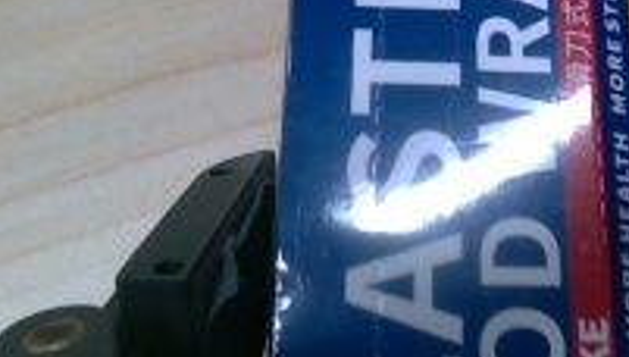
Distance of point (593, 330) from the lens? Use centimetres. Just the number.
7.6
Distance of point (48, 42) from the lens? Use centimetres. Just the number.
13.8
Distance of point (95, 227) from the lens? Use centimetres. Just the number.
13.1
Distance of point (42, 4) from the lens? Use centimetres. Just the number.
14.0
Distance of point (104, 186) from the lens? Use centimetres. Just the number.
13.3
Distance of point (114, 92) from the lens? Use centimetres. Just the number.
13.6
